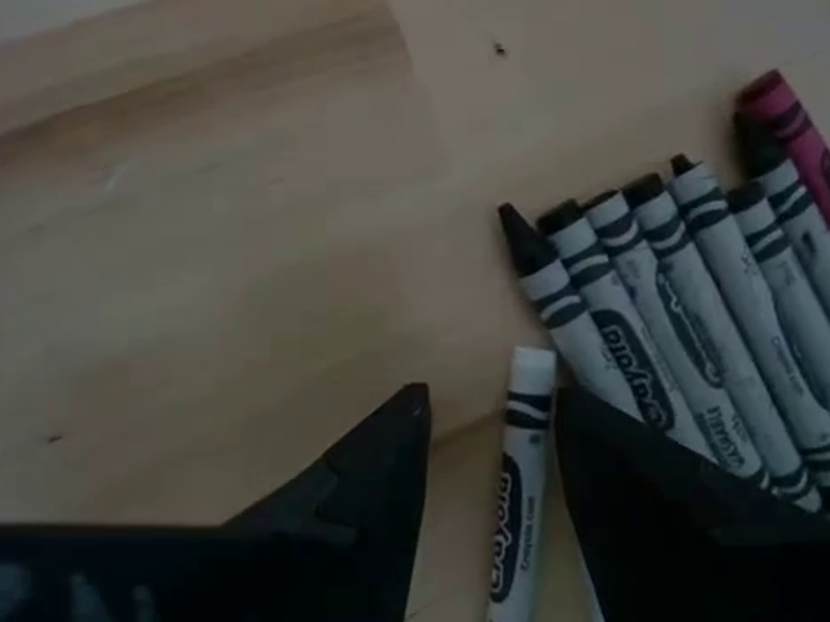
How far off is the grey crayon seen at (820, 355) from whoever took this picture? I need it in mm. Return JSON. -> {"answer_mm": 119}
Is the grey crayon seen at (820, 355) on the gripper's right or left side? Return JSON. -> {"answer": "right"}
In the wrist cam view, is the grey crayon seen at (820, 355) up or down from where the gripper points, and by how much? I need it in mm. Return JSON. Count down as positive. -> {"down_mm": -7}
